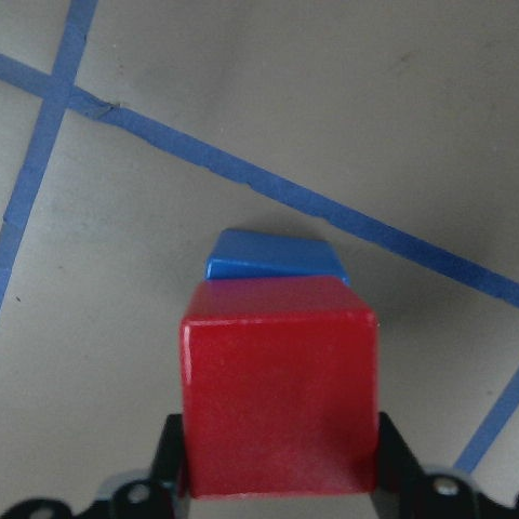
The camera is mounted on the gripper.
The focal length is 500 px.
Measured from the camera, the farther of the blue block at <242, 253> and the red block at <278, 350> is the blue block.
The real-world width of the red block at <278, 350> is close to 1.9 inches.
